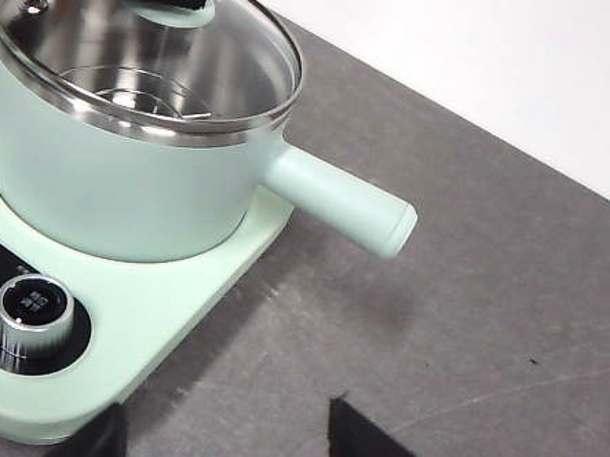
Input: Up-down offset from the TCP line to the steel rack at x=134, y=90, per the wrist camera? Reply in plain English.
Output: Relative to where the jaws point in the wrist view, the steel rack at x=134, y=90 is 40 millimeters up.
Input: How far must I push the gripper forward so the fingertips line up with the steel rack at x=134, y=90? Reply in plain English.
Output: Projected onto the approach axis, the distance from the fingertips to the steel rack at x=134, y=90 comes to 276 millimeters.
Input: What lateral correction lines the TCP up with the steel rack at x=134, y=90? Reply in plain English.
Output: With respect to the gripper tips, the lateral displacement of the steel rack at x=134, y=90 is 54 millimeters left.
